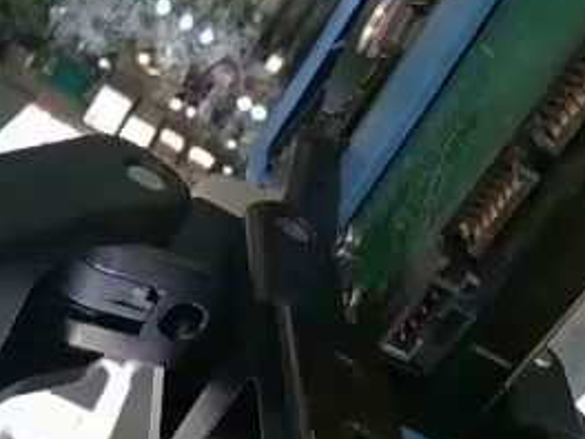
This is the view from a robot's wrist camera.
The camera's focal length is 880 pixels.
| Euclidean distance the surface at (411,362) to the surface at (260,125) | 38.8 cm. |
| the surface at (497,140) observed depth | 11.0 cm. |
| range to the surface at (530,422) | 10.8 cm. |
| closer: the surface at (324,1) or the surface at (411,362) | The surface at (411,362). |
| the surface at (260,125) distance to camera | 49.6 cm. |
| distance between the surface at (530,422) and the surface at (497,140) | 3.6 cm. |
